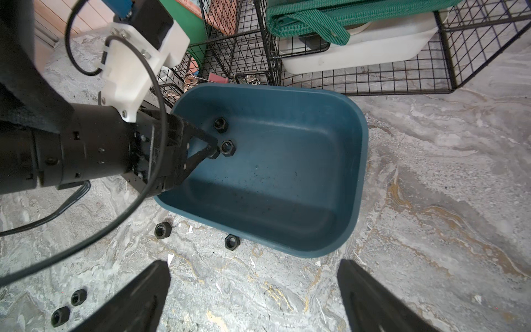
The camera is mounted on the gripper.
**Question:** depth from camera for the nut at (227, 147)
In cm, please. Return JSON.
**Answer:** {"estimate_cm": 29.4}

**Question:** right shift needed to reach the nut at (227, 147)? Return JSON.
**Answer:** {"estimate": false}

